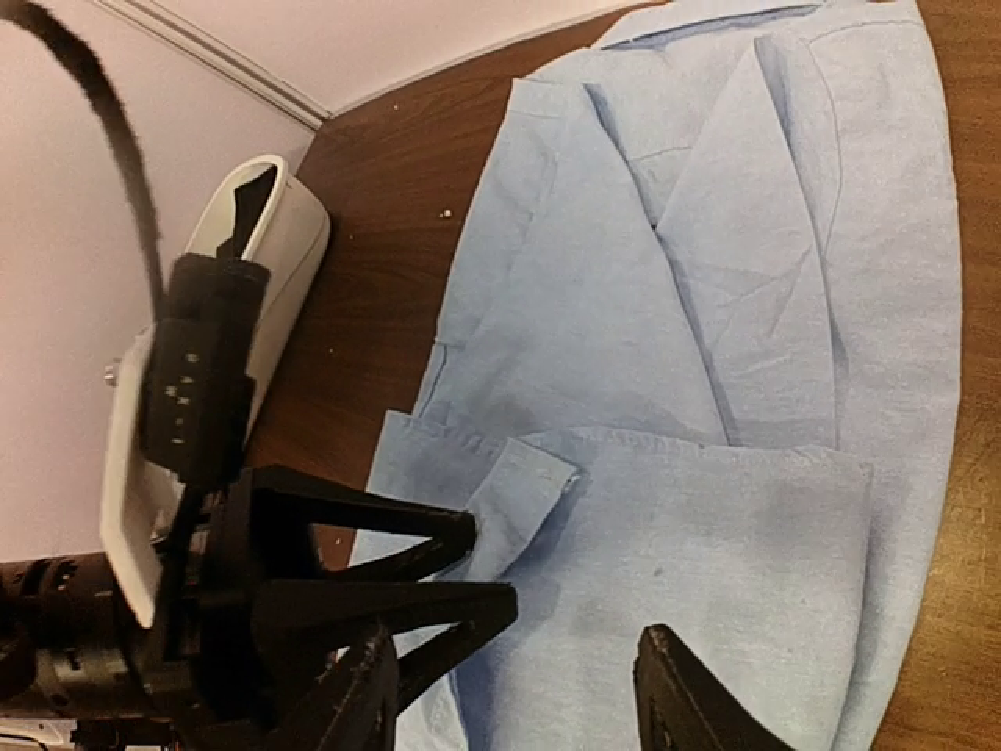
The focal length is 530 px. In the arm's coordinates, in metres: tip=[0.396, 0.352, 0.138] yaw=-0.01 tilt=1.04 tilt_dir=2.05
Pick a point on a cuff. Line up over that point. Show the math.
Cuff: pixel (524, 487)
Spot straight below the gripper: (699, 626)
Error right in the picture ≈ -0.067 m
Error up in the picture ≈ 0.061 m
Picture right, in the arm's axes = (cos(yaw), sin(yaw)) = (cos(-0.01), sin(-0.01)) = (1.000, -0.010)
Picture up, in the arm's axes = (-sin(yaw), cos(yaw)) = (0.010, 1.000)
Move = error right * picture right + error up * picture up = -0.067 * (1.000, -0.010) + 0.061 * (0.010, 1.000) = (-0.066, 0.062) m
Target = tip + move = (0.396, 0.352) + (-0.066, 0.062) = (0.330, 0.414) m
Length of the move = sqrt((-0.066)^2 + 0.062^2) = 0.091 m
Lined up already (within 0.02 m)? 0.091 >= 0.02, so no
